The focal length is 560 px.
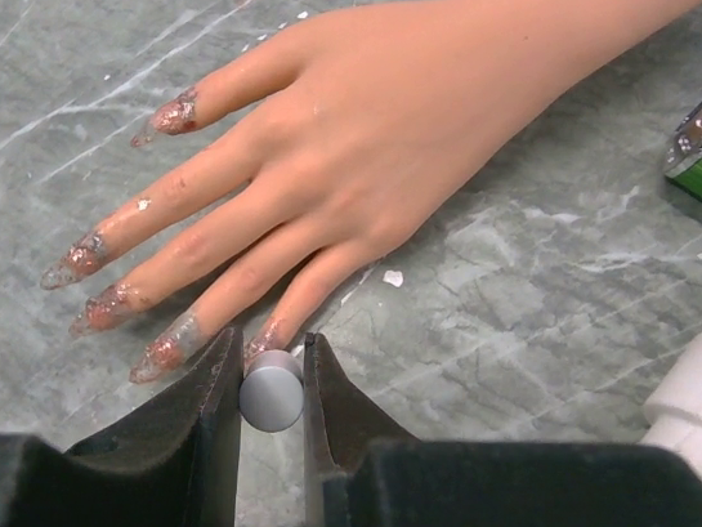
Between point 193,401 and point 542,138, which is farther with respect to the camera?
point 542,138

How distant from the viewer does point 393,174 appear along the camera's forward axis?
187 mm

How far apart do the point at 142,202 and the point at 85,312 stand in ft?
0.154

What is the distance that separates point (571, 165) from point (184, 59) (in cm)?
17.1

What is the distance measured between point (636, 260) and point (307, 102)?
0.127 m

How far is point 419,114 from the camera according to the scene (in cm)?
18.3

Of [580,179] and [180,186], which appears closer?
[180,186]

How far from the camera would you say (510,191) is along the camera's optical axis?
0.713ft

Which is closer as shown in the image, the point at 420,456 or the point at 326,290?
the point at 420,456

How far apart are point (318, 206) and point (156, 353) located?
7.9 cm

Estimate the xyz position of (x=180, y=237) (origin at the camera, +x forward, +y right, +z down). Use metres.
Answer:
(0.196, -0.061, -0.009)

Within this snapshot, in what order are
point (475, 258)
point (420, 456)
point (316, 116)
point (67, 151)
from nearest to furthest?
point (420, 456), point (316, 116), point (475, 258), point (67, 151)

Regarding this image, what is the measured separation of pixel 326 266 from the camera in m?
0.200

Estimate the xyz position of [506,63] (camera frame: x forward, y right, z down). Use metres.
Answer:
(0.181, 0.048, -0.062)

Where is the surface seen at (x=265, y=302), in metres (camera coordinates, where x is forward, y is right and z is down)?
(0.213, -0.033, 0.015)

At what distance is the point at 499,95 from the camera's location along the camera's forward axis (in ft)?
0.604

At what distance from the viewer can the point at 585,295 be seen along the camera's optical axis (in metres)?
0.204

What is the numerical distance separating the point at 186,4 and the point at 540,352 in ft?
0.718

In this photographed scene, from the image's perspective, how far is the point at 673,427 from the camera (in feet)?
0.536

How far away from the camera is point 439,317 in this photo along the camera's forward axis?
0.206 meters

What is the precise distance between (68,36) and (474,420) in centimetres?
25.4

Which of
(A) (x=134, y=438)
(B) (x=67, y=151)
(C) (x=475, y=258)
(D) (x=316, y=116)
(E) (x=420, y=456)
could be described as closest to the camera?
(E) (x=420, y=456)

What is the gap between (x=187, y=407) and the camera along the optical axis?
0.089 m
